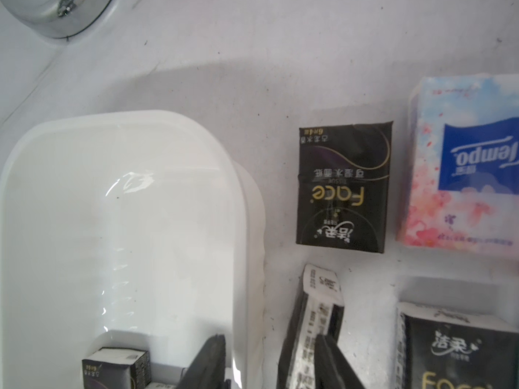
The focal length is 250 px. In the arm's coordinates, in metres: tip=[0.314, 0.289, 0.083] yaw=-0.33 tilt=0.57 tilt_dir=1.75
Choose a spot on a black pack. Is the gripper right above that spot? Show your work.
Black pack: at (311, 323)
Where the gripper would land: (290, 319)
Error right in the image ≈ 0.011 m
Error up in the image ≈ 0.002 m
Image right, in the arm's axes = (cos(yaw), sin(yaw)) = (cos(-0.33), sin(-0.33)) = (0.946, -0.324)
Image up, in the arm's axes = (-sin(yaw), cos(yaw)) = (0.324, 0.946)
Move = error right × image right + error up × image up = 0.011 × (0.946, -0.324) + 0.002 × (0.324, 0.946) = (0.011, -0.002) m
Goal = tip + move = (0.314, 0.289) + (0.011, -0.002) = (0.325, 0.287) m
Distance to move = √(0.011² + (-0.002)²) = 0.011 m
Lined up (within 0.02 m)? 0.011 < 0.02, so yes
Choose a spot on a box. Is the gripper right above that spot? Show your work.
Box: at (98, 217)
Where the gripper would land: (290, 319)
Error right in the image ≈ -0.168 m
Error up in the image ≈ 0.047 m
Image right, in the arm's axes = (cos(yaw), sin(yaw)) = (cos(-0.33), sin(-0.33)) = (0.946, -0.324)
Image up, in the arm's axes = (-sin(yaw), cos(yaw)) = (0.324, 0.946)
Move = error right × image right + error up × image up = -0.168 × (0.946, -0.324) + 0.047 × (0.324, 0.946) = (-0.144, 0.099) m
Goal = tip + move = (0.314, 0.289) + (-0.144, 0.099) = (0.170, 0.388) m
Distance to move = √((-0.144)² + 0.099²) = 0.175 m
Lined up (within 0.02 m)? 0.175 ≥ 0.02, so no
